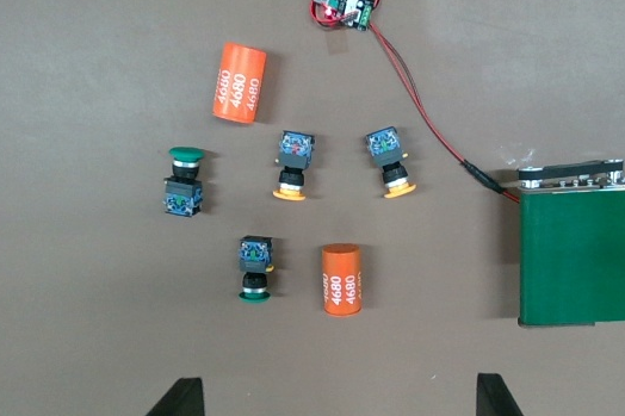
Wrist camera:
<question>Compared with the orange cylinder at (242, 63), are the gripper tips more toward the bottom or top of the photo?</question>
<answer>bottom</answer>
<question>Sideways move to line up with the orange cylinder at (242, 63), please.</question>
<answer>129 mm left</answer>
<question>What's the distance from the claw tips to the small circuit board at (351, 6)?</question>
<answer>447 mm</answer>
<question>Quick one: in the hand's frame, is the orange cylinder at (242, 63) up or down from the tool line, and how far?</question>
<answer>191 mm up</answer>
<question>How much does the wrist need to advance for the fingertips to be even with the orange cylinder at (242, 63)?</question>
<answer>347 mm</answer>
